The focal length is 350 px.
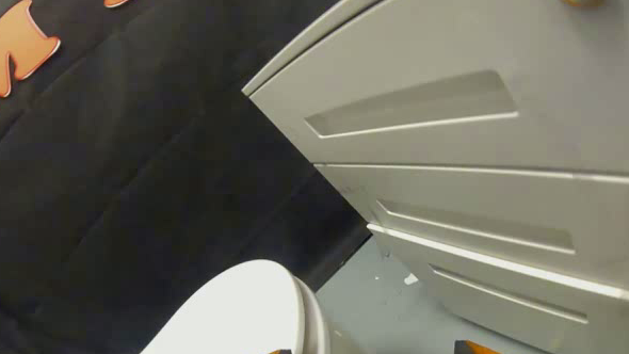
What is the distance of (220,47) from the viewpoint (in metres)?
0.918

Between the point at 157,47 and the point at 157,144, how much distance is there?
0.312m

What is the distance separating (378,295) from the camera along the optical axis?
88.2 cm

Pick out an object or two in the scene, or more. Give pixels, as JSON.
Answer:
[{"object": "grey metal drawer cabinet", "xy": [519, 171]}]

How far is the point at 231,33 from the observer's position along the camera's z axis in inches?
36.34

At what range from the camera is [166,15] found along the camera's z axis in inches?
32.89

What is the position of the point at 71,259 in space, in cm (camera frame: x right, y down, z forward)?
(-73.0, 24.2, 82.2)

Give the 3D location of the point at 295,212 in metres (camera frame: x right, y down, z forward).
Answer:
(-0.060, 0.127, 1.093)

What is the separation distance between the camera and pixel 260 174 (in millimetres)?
1027

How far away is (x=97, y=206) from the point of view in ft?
2.753

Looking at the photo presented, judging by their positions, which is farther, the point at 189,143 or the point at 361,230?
the point at 361,230

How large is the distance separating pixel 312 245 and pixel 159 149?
1.972ft

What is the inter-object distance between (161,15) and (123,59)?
0.176 m

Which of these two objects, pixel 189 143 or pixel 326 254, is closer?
pixel 189 143

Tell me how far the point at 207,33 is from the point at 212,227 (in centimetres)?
64.4

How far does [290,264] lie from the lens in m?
1.122

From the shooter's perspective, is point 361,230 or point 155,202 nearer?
point 155,202

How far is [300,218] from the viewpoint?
3.619ft
